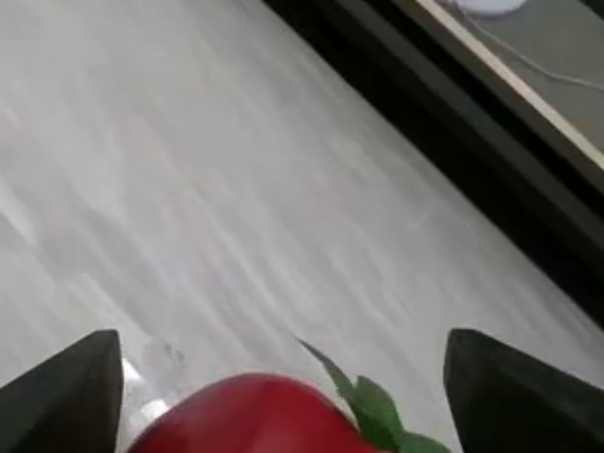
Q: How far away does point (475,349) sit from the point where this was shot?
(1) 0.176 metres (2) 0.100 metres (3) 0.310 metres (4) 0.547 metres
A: 2
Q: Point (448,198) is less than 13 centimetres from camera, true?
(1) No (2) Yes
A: 1
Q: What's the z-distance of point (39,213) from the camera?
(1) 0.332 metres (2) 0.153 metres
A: 2
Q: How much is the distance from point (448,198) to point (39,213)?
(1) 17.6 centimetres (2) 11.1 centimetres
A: 2
